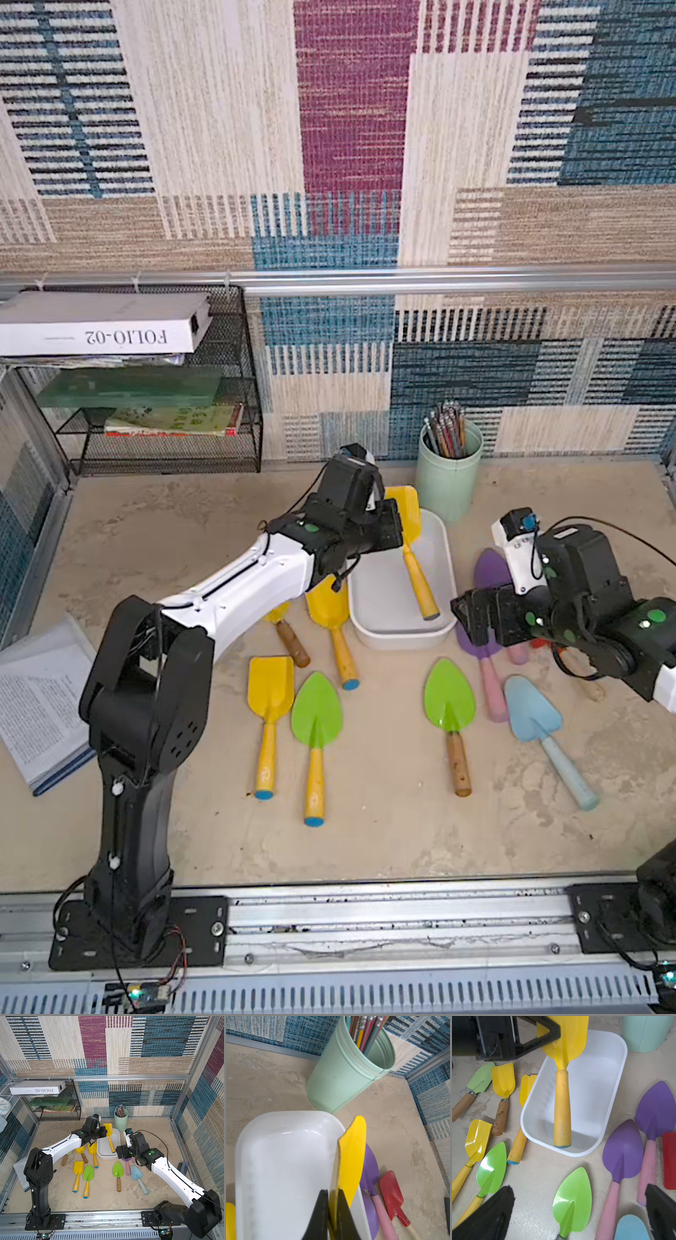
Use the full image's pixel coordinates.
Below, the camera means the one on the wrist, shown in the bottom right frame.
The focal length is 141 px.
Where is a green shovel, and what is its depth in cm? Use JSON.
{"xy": [572, 1201], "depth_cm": 26.6}
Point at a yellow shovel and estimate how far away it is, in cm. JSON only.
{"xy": [563, 1108], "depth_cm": 19.6}
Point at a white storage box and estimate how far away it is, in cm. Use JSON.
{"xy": [594, 1088], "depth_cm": 34.0}
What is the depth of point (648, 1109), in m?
0.296
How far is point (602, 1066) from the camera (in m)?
0.356
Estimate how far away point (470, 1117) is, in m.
0.388
